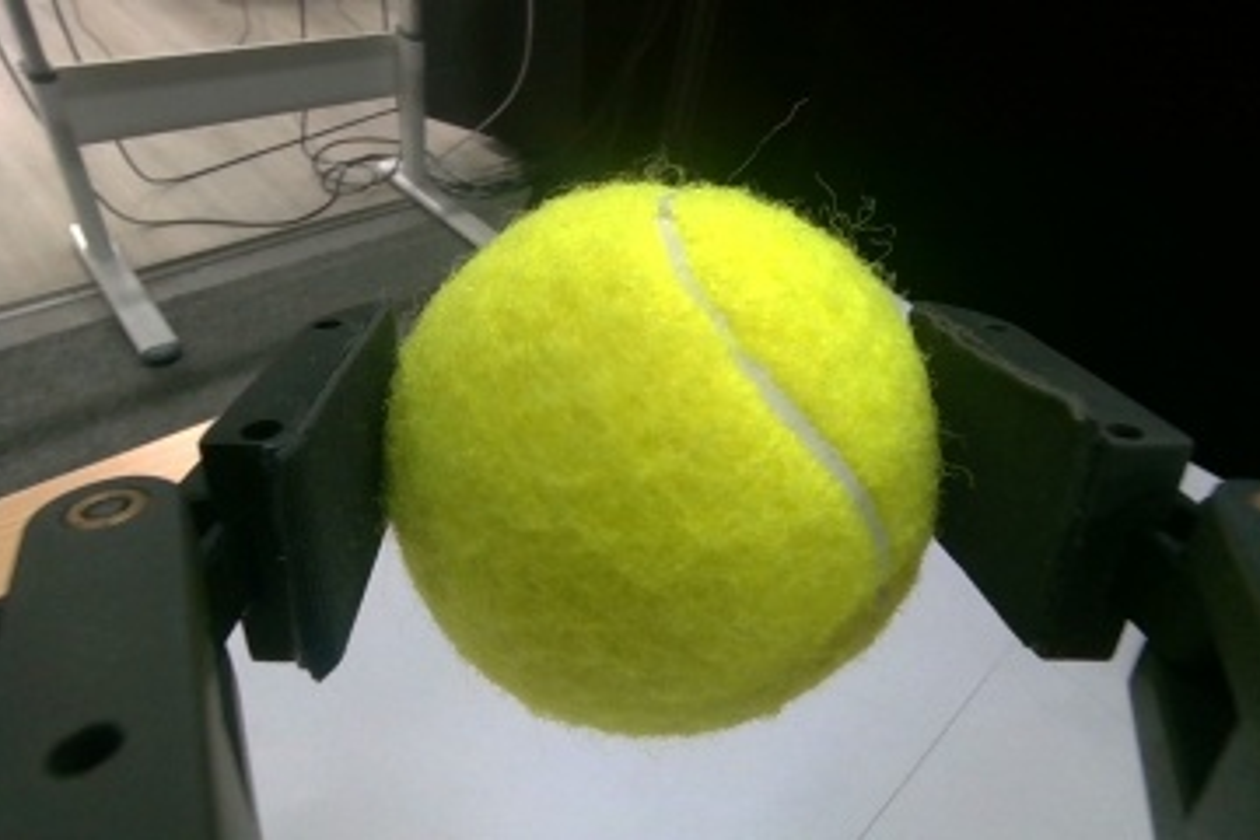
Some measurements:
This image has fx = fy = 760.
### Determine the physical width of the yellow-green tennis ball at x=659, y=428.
~2.6in.

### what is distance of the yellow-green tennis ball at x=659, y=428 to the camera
~3.1in.

